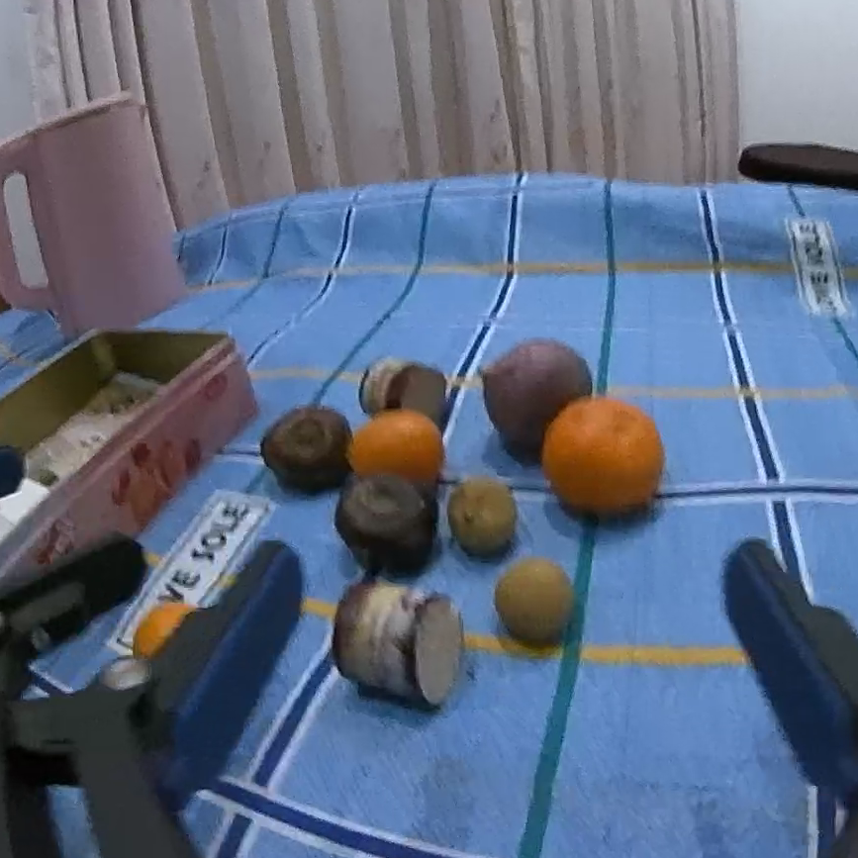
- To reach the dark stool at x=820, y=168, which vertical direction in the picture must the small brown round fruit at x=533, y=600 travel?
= up
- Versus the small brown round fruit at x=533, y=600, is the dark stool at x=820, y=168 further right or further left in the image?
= right
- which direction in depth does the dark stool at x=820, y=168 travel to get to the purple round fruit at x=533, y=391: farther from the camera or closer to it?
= closer
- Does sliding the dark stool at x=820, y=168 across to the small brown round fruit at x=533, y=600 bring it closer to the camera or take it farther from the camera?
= closer
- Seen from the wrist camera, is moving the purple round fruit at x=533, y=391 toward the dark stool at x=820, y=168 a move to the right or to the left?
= right
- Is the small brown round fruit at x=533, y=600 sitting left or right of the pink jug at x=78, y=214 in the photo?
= right
